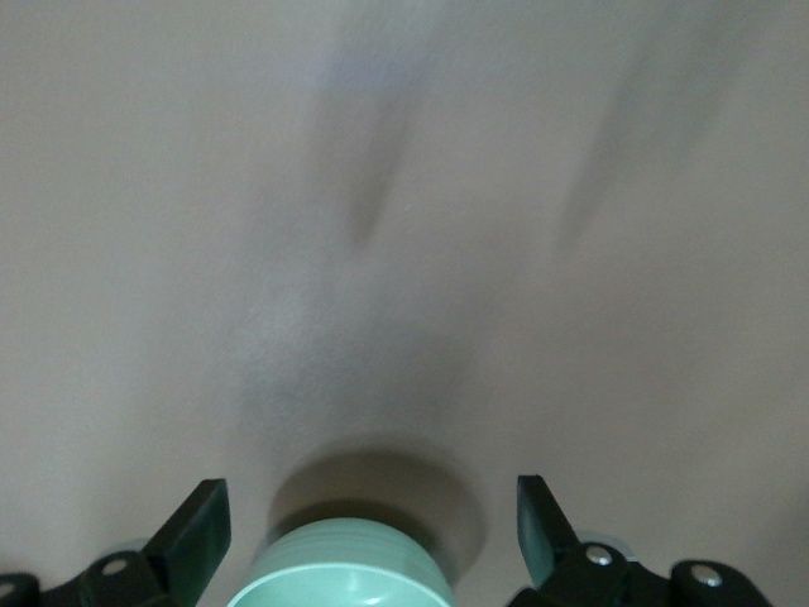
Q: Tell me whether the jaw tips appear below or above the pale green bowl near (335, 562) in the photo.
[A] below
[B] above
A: [B] above
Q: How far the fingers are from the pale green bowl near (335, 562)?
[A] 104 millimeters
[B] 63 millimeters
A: [A] 104 millimeters
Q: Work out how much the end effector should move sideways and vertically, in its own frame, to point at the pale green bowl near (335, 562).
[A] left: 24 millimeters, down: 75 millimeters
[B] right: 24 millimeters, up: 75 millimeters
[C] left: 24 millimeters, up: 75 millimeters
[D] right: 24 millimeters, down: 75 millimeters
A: [A] left: 24 millimeters, down: 75 millimeters
